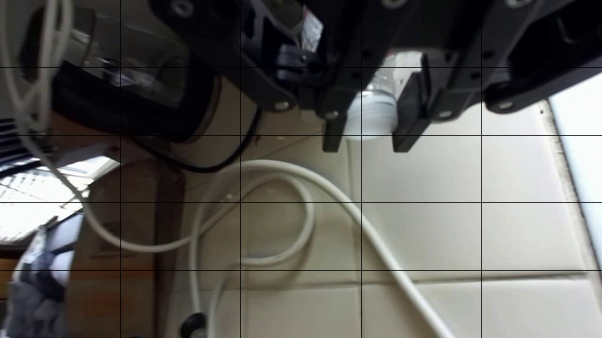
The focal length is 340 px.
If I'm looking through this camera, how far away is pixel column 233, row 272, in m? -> 0.319 m
